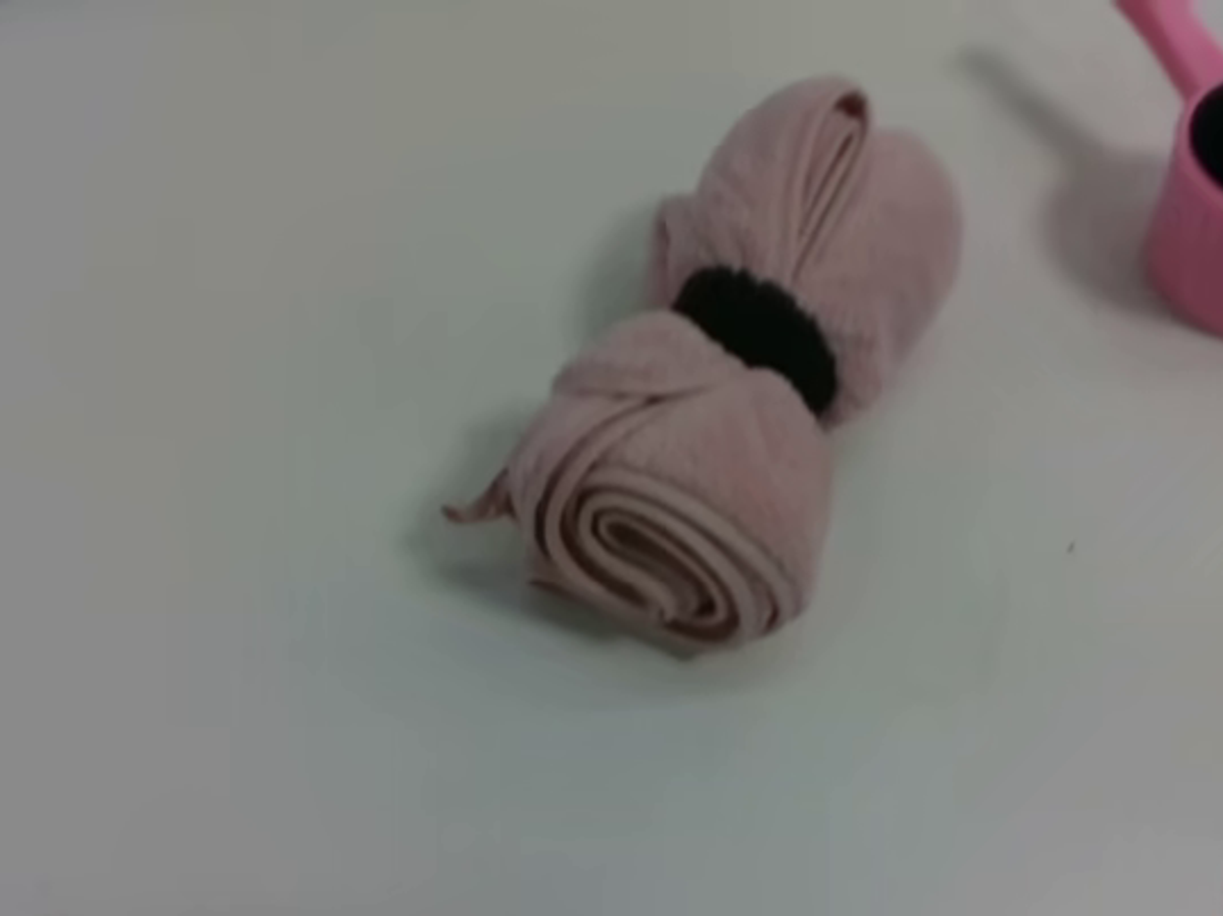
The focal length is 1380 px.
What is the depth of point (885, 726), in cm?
42.7
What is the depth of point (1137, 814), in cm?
41.1
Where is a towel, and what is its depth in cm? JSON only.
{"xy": [712, 387], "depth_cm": 41.5}
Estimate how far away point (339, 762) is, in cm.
42.2
